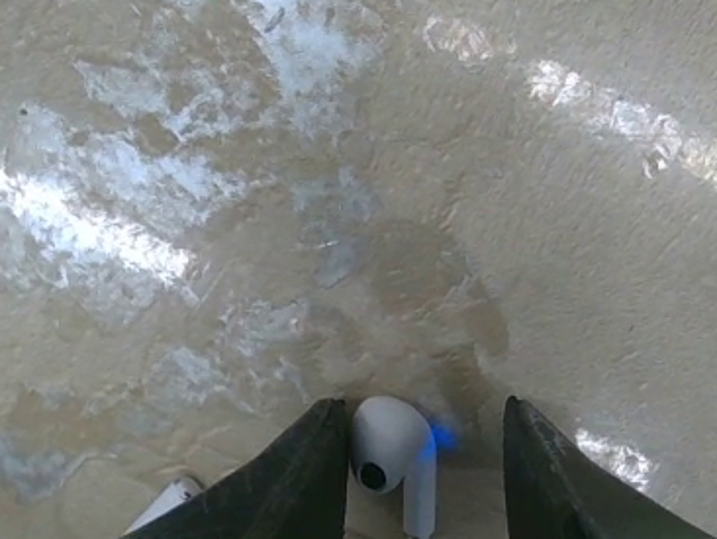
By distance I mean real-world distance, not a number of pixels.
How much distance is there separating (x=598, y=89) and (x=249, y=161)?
64 millimetres

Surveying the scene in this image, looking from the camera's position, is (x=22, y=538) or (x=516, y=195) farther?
(x=22, y=538)

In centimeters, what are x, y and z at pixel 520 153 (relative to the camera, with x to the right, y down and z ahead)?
(2.9, -2.1, 13.9)

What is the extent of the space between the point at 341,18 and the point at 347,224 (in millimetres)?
36

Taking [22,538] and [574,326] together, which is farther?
[22,538]

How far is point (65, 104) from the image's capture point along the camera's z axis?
147 millimetres

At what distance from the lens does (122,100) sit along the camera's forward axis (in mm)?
145

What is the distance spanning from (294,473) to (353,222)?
0.183 ft

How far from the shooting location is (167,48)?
0.469 feet

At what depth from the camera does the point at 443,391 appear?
0.486ft

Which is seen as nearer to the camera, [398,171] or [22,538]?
[398,171]

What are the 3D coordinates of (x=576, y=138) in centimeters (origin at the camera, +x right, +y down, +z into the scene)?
(3.9, -2.4, 13.7)

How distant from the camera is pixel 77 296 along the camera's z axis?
0.153m

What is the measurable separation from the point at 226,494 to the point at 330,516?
2.8cm

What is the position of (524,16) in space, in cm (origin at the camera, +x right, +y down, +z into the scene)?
(2.9, -4.4, 13.5)

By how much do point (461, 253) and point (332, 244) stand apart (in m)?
0.024

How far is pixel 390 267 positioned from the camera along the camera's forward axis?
0.145 m

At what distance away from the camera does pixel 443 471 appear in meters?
0.151

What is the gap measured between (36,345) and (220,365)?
36 millimetres

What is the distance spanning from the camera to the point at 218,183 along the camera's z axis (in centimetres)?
14.6

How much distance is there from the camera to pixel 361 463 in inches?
5.75
